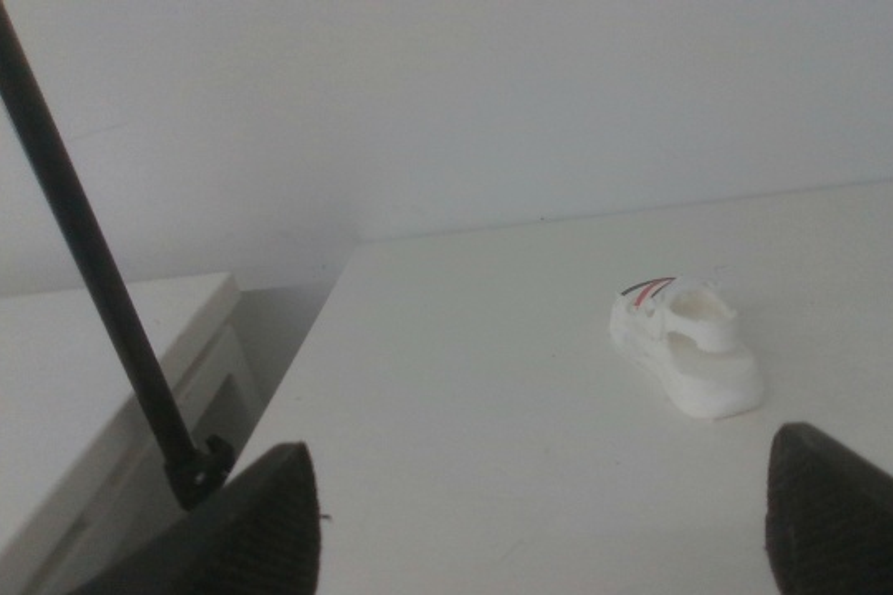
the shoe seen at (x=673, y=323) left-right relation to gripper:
right
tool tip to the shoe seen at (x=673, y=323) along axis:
0.248 m
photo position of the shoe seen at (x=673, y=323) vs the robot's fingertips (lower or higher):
higher
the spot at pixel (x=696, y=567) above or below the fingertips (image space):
below
